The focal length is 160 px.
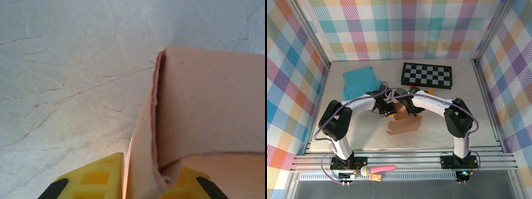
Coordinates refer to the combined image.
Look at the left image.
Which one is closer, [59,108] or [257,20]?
[59,108]

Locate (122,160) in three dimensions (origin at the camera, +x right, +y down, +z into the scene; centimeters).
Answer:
(-0.4, 3.1, 8.1)

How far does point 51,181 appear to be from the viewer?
106 millimetres

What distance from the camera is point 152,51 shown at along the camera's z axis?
0.338ft

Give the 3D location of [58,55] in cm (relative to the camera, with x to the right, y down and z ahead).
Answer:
(-3.5, -2.2, 7.9)

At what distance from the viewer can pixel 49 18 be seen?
0.072 m

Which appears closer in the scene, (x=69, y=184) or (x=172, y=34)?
(x=69, y=184)

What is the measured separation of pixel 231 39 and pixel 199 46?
0.124 ft

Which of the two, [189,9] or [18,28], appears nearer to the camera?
[18,28]

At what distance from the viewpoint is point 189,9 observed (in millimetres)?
103

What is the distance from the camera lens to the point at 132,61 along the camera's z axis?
0.100 m

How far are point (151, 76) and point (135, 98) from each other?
0.019 m

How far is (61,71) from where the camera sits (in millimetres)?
83

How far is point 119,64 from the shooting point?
96 millimetres

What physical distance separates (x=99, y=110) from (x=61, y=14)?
55mm

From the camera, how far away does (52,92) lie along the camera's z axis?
8.5 cm
